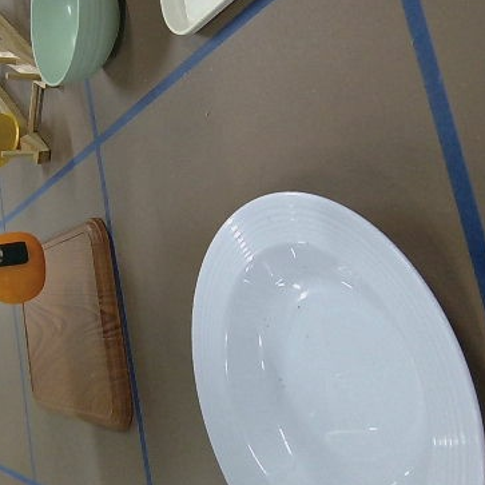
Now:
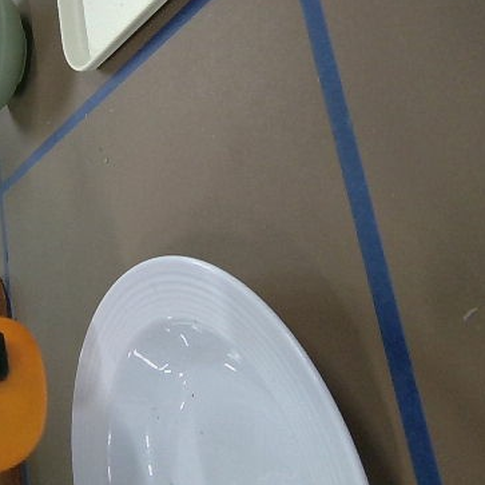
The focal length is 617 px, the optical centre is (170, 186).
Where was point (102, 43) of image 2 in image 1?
[201, 10]
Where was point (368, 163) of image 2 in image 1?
[456, 112]
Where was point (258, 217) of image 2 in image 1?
[356, 158]
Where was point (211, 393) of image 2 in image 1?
[317, 304]
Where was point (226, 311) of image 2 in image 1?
[336, 235]
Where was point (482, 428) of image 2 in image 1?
out of view
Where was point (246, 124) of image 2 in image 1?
[344, 80]
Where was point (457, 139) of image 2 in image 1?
out of view
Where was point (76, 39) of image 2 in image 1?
[175, 6]
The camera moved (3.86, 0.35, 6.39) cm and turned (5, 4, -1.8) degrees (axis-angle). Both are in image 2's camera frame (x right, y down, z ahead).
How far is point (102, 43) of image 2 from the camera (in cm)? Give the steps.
Same point in image 1: (201, 10)
Lens distortion: small
With the camera's turn undone = (201, 10) rotated by (-5, -4, 1.8) degrees = (162, 68)
Disparity in x = 162 - 102 = 60 px
Pixels from centre = 162 - 170 = -8 px
Depth = (focal length * move right - pixels from centre * move ahead) / disparity = (617 * 3.86 - (-8) * 6.39) / 60 = (2381.62 - (-51.12)) / 60 = 2432.74 / 60 = 40.5 cm
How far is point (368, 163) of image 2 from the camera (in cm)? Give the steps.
Same point in image 1: (456, 112)
Lens distortion: small
With the camera's turn undone = (456, 112) rotated by (-5, -4, 1.8) degrees = (405, 176)
Disparity in x = 405 - 368 = 37 px
Pixels from centre = 405 - 170 = 235 px
Depth = (focal length * move right - pixels from centre * move ahead) / disparity = (617 * 3.86 - 235 * 6.39) / 37 = (2381.62 - 1501.65) / 37 = 879.97 / 37 = 23.8 cm
